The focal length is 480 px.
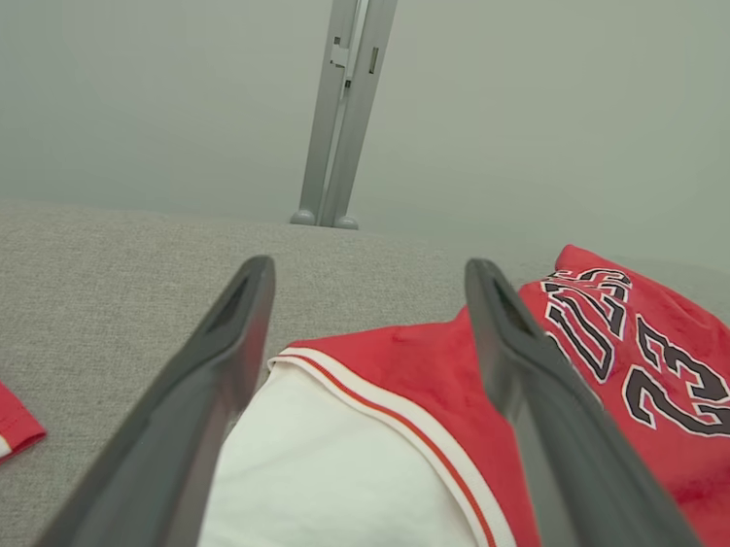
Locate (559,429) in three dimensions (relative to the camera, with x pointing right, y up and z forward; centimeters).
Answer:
(2.8, -2.3, 7.0)

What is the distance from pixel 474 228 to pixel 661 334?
510 millimetres

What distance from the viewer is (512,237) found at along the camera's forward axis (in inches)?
33.80

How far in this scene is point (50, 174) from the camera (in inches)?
25.32

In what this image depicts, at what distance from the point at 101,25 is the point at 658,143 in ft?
2.88

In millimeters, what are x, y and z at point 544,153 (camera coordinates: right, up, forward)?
(298, 199, 781)

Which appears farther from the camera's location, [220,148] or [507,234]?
[507,234]

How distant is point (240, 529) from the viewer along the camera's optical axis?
18.3cm

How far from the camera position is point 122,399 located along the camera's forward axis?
0.761 feet

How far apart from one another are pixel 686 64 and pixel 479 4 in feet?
1.24

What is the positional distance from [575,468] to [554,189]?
32.80 inches

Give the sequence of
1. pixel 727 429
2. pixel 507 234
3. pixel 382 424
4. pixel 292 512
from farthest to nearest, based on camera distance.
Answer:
pixel 507 234, pixel 727 429, pixel 382 424, pixel 292 512

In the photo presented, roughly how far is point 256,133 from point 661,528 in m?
0.69

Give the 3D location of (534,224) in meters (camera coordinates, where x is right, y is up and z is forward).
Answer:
(0.305, 0.089, 0.858)

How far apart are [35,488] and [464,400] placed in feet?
0.62

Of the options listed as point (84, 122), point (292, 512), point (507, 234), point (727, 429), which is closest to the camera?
point (292, 512)

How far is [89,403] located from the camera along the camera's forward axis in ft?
0.74

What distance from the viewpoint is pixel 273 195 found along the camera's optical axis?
28.79 inches

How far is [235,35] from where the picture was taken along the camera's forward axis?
23.46 inches

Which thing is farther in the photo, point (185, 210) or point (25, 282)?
point (185, 210)

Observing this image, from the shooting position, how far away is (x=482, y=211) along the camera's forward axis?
81.8 centimetres

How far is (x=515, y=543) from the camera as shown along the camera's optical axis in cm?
19.9
